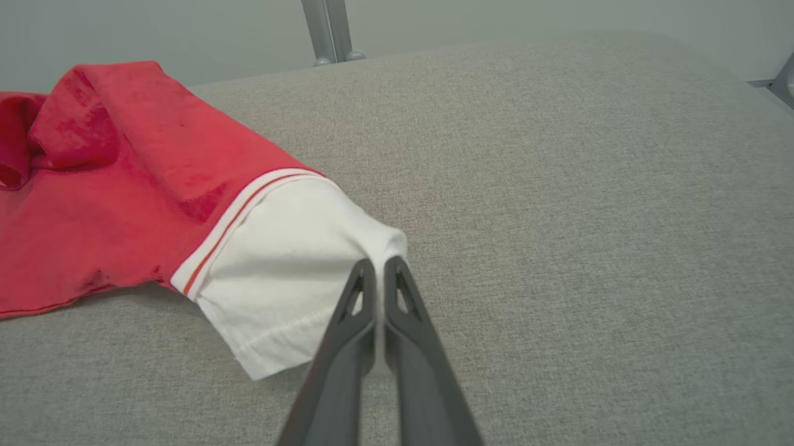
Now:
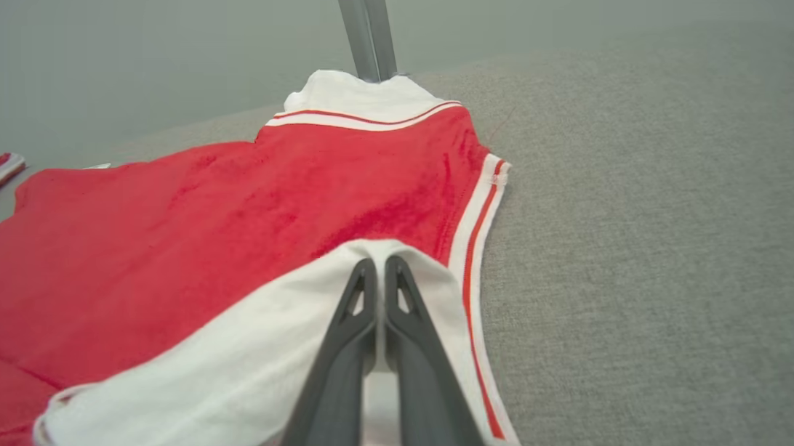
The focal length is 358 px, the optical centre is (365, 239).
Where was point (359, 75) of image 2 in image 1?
[316, 54]
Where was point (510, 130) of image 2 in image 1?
[434, 114]
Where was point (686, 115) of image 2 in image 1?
[570, 108]
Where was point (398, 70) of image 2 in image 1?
[353, 50]
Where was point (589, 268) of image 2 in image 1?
[476, 220]
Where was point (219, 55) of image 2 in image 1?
[176, 27]
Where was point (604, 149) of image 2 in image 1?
[503, 133]
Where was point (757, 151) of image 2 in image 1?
[614, 137]
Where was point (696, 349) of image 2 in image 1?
[539, 274]
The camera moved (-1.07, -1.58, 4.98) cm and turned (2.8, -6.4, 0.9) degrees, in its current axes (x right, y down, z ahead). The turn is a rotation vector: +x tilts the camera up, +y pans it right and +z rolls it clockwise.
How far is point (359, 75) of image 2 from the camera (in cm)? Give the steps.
In image 1: (316, 54)
Lens distortion: small
With the camera's turn undone = (316, 54) rotated by (-2.8, 6.4, -0.9) degrees = (354, 78)
Parallax in x = 354 − 359 = -5 px, too small to triangulate
Depth ≈ 66.5 cm
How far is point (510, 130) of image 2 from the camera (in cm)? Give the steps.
In image 1: (434, 114)
Lens distortion: small
With the camera's turn undone = (434, 114) rotated by (-2.8, 6.4, -0.9) degrees = (473, 129)
Parallax in x = 473 − 510 = -37 px
Pixels from centre = 473 − 365 = 108 px
Depth = (focal length × move right − pixels from centre × move ahead) ÷ parallax = (358 × (-1.07) − 108 × 4.98) ÷ (-37) = (-383.06 − 537.84) ÷ (-37) = -920.9 ÷ (-37) = 24.9 cm
